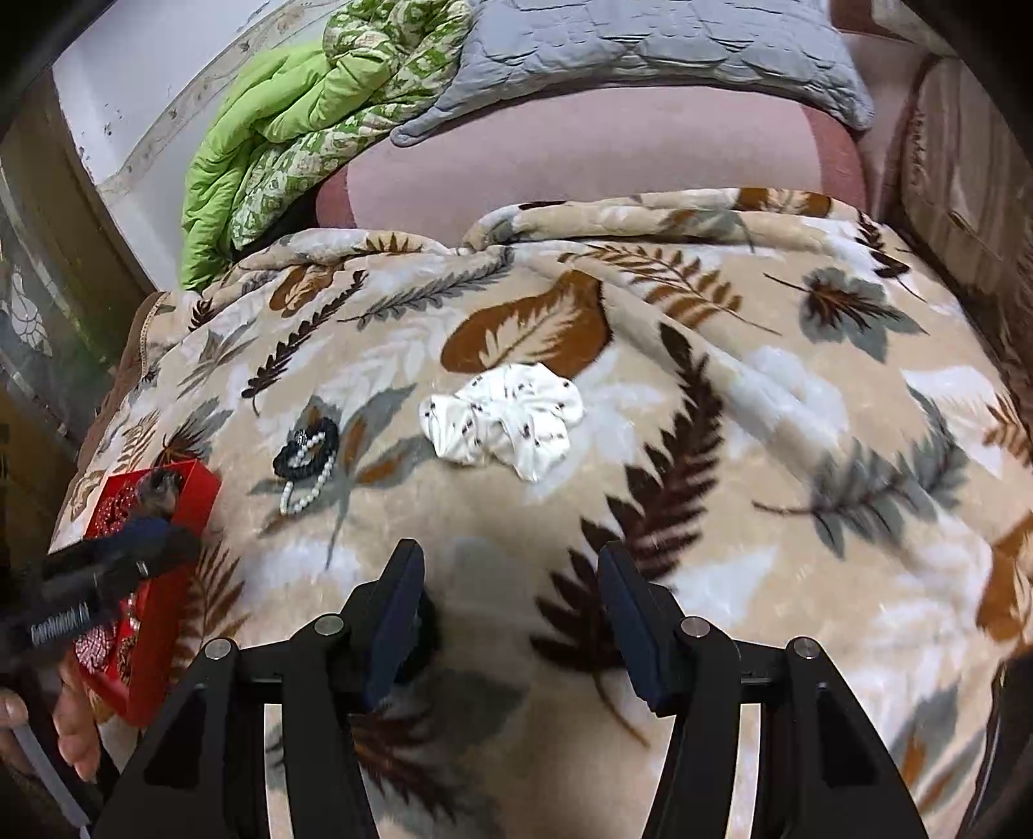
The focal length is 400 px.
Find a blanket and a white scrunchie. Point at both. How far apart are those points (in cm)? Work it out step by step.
Blanket: pixel (742, 452), depth ≈ 19.1 cm
White scrunchie: pixel (509, 420), depth ≈ 20.8 cm
Offset across the image ≈ 12.8 cm
Depth offset = 20.8 - 19.1 = 1.7 cm
Distance = √(offset across the image² + depth offset²) = √(12.8² + 1.7²) = 12.9 cm
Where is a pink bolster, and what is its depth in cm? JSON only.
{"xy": [581, 149], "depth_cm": 35.8}
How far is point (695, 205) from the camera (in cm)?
34.0
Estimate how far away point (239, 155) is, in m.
0.427
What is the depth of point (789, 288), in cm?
25.2
